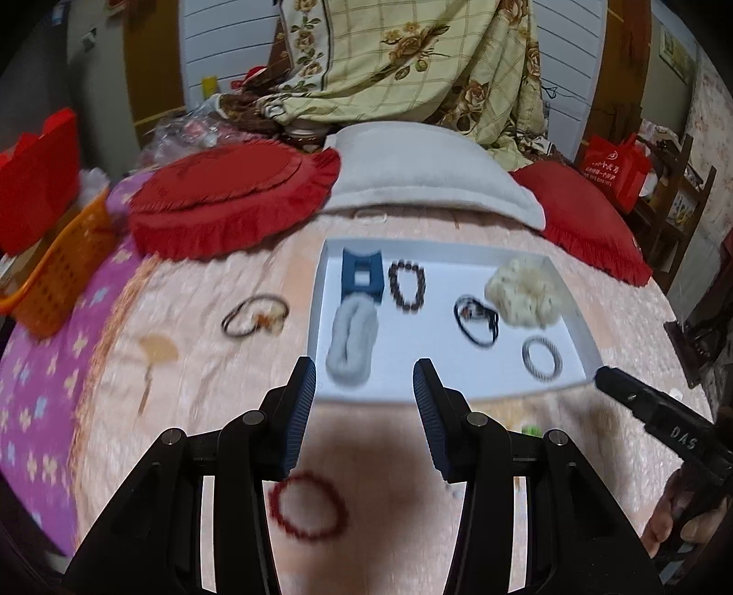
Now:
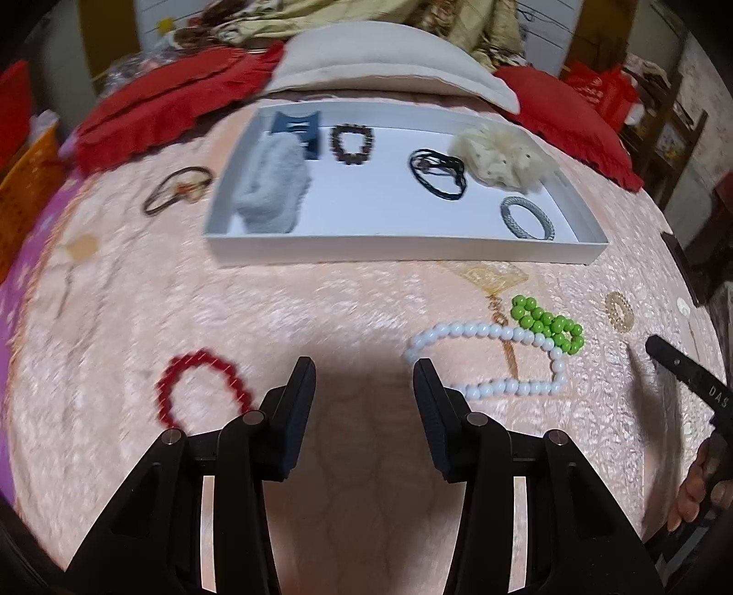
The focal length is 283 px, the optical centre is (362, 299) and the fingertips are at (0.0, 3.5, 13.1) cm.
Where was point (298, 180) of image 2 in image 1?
[372, 338]
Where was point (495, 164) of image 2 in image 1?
[522, 310]
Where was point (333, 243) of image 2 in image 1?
[403, 404]
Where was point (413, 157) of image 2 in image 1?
[457, 305]
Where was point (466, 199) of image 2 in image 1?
[497, 346]
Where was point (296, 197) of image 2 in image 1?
[370, 353]
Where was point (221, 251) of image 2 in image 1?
[317, 402]
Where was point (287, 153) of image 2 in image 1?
[366, 319]
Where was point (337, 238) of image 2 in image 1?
[407, 403]
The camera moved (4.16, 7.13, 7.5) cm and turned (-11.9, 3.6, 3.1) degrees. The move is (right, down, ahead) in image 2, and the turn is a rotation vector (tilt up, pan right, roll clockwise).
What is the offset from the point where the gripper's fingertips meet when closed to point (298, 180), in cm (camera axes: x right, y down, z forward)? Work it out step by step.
Match in image 1: (372, 338)
Lens distortion: too large to triangulate
Estimated depth: about 19.8 cm
Right of the camera: about -4.8 cm
Down from the camera: about -9.1 cm
From the fingertips = (right, down, depth) - fingertips = (-4.8, -9.1, 19.8) - (0.0, 3.5, 13.1) = (-4.8, -12.6, 6.7) cm
Between the fingers? no
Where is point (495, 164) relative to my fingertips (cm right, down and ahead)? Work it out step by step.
Match in image 1: (522, 310)
Lens distortion: too large to triangulate
Estimated depth: about 23.2 cm
Right of the camera: about 13.0 cm
Down from the camera: about -13.3 cm
From the fingertips = (right, down, depth) - fingertips = (13.0, -13.3, 23.2) - (0.0, 3.5, 13.1) = (13.0, -16.8, 10.1) cm
Between the fingers? no
